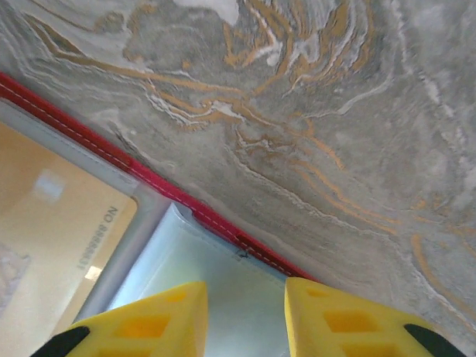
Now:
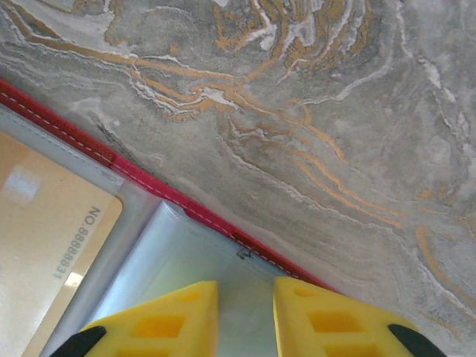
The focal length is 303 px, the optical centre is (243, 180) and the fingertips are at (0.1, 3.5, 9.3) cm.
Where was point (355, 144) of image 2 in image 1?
[355, 155]
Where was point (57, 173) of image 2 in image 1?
[80, 176]
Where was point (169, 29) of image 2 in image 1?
[181, 46]
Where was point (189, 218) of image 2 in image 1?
[195, 220]
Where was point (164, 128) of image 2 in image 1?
[176, 137]
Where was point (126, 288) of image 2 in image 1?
[141, 280]
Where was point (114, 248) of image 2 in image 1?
[130, 244]
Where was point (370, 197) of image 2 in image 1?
[368, 205]
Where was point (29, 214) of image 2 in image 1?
[56, 212]
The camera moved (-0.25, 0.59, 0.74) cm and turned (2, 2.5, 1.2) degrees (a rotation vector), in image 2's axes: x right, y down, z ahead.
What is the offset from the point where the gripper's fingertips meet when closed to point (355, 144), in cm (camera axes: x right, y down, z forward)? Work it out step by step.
In image 1: (355, 155)
Lens distortion: small
Corrected for the turn = (355, 155) rotated by (-2, -2.5, -1.2) degrees = (340, 164)
Shift in y = 164 - 144 = 20 px
Pixels from centre = 164 - 180 = -16 px
Depth = (focal length × move down - pixels from centre × move ahead) / shift = (303 × 0.59 - (-16) × 0.74) / 20 = (178.77 - (-11.84)) / 20 = 190.61 / 20 = 9.5 cm
Right of the camera = (x - centre x) × depth / focal length = (355 - 243) × 9.5 / 303 = 3.5 cm
Down from the camera = (y - centre y) × depth / focal length = (144 - 180) × 9.5 / 303 = -1.1 cm
Offset = (right, down, depth) - fingertips = (3.5, -1.1, 9.5) - (0.1, 3.5, 9.3) = (3.4, -4.6, 0.2) cm
If I closed now, would that point be between the fingertips? no
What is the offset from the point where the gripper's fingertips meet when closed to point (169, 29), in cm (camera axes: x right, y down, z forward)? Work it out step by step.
In image 1: (181, 46)
Lens distortion: small
Corrected for the turn = (181, 46) rotated by (-2, -2.5, -1.2) degrees = (165, 59)
Shift in y = 59 - 29 = 30 px
Pixels from centre = 59 - 180 = -121 px
Depth = (focal length × move down - pixels from centre × move ahead) / shift = (303 × 0.59 - (-121) × 0.74) / 30 = (178.77 - (-89.54)) / 30 = 268.31 / 30 = 8.9 cm
Right of the camera = (x - centre x) × depth / focal length = (169 - 243) × 8.9 / 303 = -2.2 cm
Down from the camera = (y - centre y) × depth / focal length = (29 - 180) × 8.9 / 303 = -4.4 cm
Offset = (right, down, depth) - fingertips = (-2.2, -4.4, 8.9) - (0.1, 3.5, 9.3) = (-2.3, -7.9, -0.4) cm
If I closed now, would that point be between the fingertips? no
